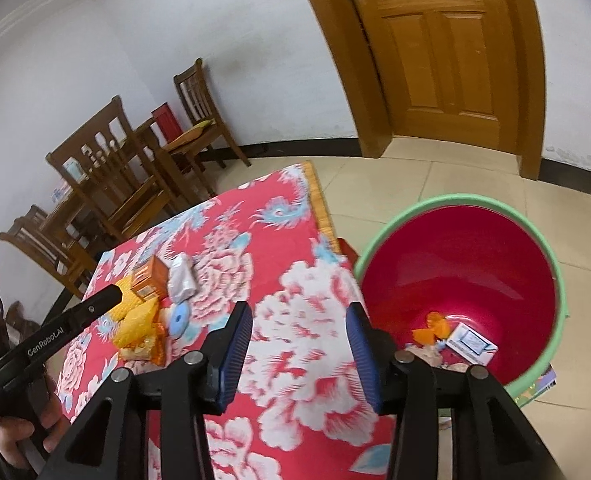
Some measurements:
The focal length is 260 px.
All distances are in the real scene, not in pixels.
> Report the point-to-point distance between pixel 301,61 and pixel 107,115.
Best guess: 98.6 centimeters.
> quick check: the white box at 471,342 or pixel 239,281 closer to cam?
That's pixel 239,281.
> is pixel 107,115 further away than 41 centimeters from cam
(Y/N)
Y.
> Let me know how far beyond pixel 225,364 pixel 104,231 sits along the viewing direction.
My estimate is 115.1 centimeters.
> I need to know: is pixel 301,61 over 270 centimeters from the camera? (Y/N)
N.
